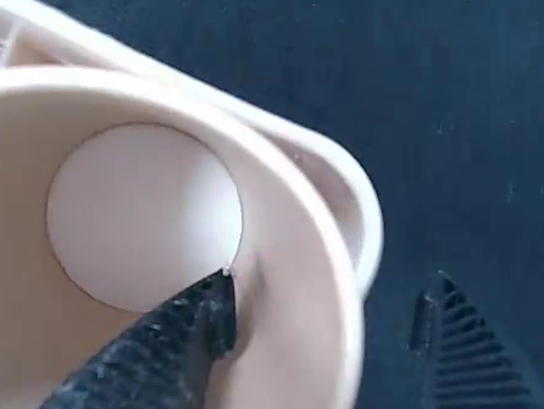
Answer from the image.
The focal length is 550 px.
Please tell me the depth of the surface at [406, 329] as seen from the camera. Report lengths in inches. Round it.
Approximately 10 in
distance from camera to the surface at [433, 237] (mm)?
Approximately 262 mm
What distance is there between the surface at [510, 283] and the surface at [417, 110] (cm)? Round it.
Approximately 9 cm
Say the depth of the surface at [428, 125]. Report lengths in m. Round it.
Approximately 0.26 m
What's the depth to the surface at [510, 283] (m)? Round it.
Approximately 0.27 m
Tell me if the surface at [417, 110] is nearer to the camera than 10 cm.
No
